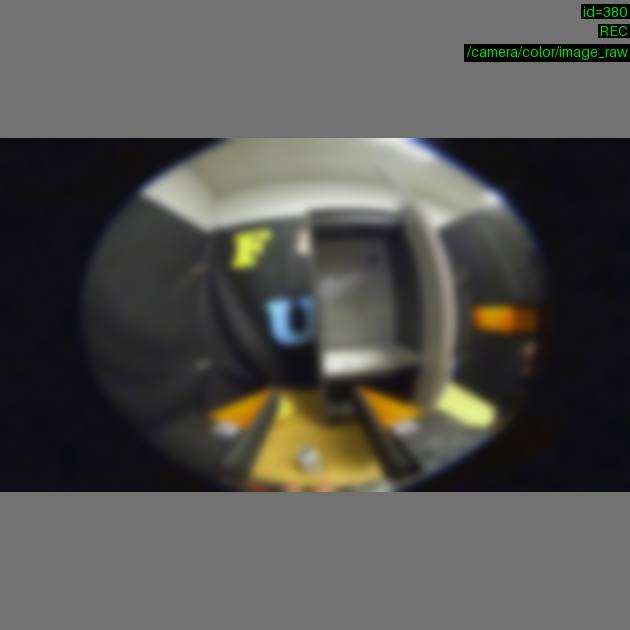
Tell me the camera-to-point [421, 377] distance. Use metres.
0.408 m
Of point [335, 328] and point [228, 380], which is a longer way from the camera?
point [228, 380]
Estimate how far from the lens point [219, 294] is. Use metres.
0.878 m
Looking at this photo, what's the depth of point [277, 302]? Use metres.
0.895 m
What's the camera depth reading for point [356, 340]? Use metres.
0.727 m
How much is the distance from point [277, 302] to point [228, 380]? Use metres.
0.711 m
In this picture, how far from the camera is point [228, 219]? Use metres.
0.889 m
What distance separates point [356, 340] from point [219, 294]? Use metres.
0.876 m
